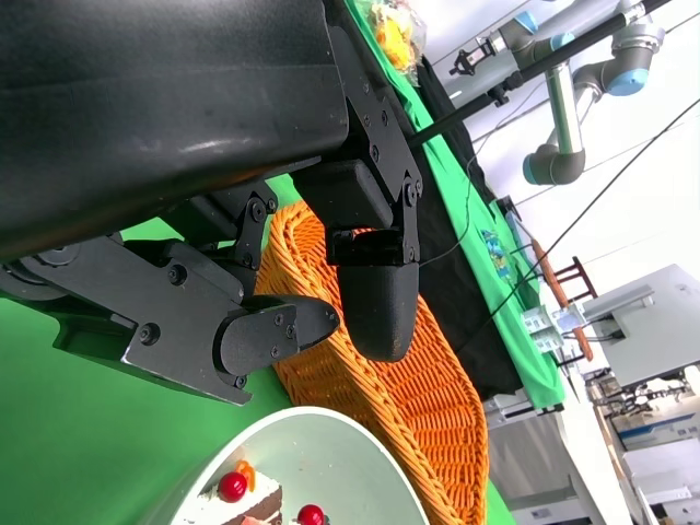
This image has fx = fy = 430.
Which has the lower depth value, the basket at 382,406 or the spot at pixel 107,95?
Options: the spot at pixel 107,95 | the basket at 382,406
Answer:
the spot at pixel 107,95
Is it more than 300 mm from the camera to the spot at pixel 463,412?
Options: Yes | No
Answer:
Yes
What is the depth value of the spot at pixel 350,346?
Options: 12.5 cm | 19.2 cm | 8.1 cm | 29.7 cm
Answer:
29.7 cm
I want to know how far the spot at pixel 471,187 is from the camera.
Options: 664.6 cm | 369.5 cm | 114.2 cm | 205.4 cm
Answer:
114.2 cm
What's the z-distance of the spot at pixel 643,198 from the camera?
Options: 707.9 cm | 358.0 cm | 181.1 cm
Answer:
181.1 cm
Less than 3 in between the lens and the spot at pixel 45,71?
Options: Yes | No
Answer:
Yes
